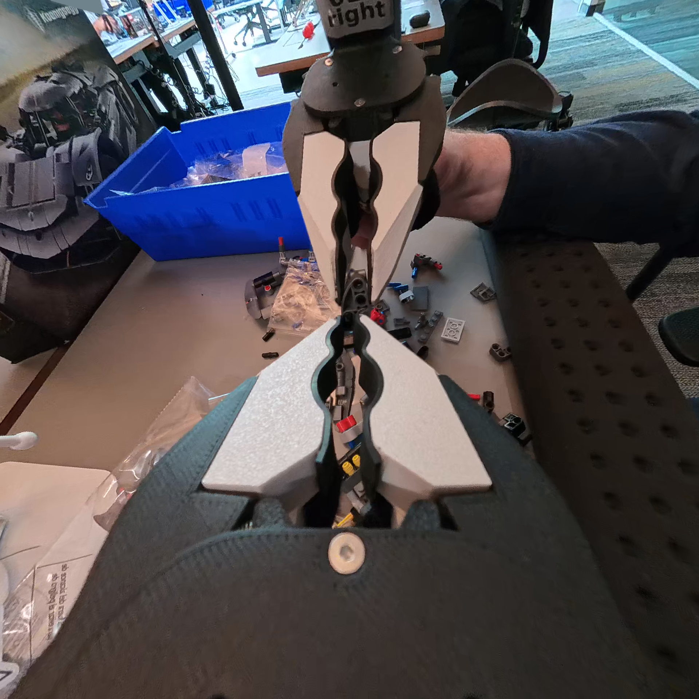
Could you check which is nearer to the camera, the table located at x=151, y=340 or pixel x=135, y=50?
The table located at x=151, y=340.
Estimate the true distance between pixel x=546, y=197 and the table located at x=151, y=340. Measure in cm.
44 cm.
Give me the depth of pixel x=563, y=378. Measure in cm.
21 cm.
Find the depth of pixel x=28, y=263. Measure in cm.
33 cm.
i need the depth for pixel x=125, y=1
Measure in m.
2.02 m.
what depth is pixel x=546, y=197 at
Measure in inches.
10 in.
